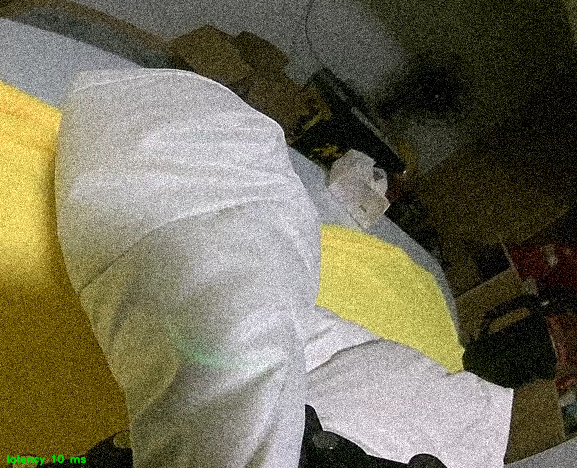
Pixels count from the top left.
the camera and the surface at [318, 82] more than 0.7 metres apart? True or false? True
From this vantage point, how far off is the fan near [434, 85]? About 1.48 metres
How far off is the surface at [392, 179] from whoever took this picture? About 1.84 metres
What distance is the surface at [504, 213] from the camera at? About 1.89 metres
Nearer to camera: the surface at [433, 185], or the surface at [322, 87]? The surface at [322, 87]
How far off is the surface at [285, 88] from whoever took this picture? About 1.24 metres
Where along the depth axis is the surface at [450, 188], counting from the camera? About 2.24 metres
